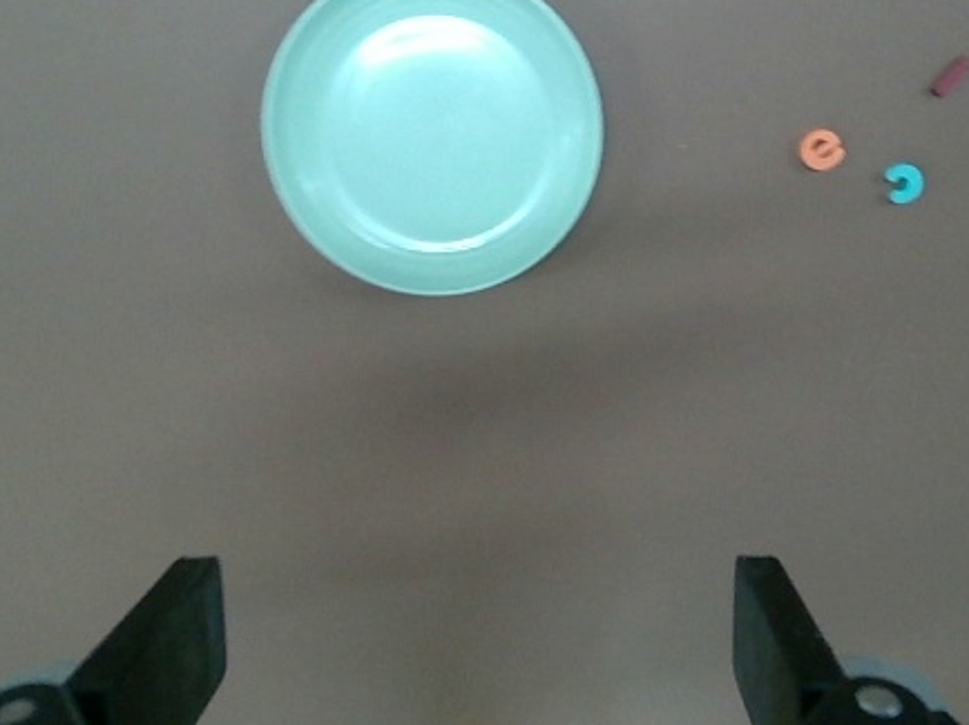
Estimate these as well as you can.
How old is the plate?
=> Can't tell from the photo
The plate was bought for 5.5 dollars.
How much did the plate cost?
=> 5.5 dollars
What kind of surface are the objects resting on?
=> A plain grey-brown surface
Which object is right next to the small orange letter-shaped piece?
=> A small blue curved piece is next to it.
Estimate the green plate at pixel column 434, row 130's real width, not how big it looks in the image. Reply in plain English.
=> Approximately 20.0 centimetres.
